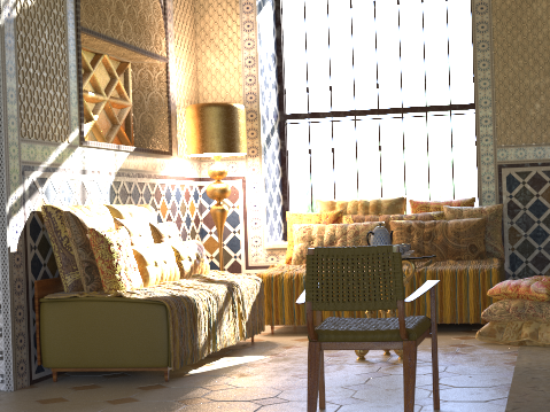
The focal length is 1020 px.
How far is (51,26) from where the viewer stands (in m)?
9.76

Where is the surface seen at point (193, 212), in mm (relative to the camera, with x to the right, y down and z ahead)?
(-1053, 90, 13310)

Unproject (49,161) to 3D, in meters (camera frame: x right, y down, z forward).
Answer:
(-2.09, -0.42, 9.62)

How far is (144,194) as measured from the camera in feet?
38.6

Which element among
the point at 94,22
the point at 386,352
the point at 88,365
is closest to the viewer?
the point at 88,365

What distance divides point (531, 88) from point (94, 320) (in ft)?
21.0

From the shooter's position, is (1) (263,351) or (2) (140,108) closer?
(1) (263,351)

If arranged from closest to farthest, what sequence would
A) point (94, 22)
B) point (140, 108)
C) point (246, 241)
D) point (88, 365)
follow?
point (88, 365) → point (94, 22) → point (140, 108) → point (246, 241)

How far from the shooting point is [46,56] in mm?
9648

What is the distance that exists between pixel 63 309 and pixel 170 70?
14.7 feet

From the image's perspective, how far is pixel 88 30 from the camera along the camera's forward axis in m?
10.5

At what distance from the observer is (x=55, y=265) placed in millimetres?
9661

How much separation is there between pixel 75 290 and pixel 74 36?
2.60 m

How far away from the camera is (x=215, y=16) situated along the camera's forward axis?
13.6 meters

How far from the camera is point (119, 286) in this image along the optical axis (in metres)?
9.11

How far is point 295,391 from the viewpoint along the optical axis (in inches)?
320

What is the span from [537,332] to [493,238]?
2199mm

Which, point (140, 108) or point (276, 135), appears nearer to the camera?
point (140, 108)

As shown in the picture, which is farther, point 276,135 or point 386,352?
point 276,135

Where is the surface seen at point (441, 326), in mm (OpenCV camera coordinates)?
(1999, 1447, 12095)

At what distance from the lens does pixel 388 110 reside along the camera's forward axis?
45.6ft

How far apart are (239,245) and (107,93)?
299 centimetres

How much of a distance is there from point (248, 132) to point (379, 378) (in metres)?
5.56
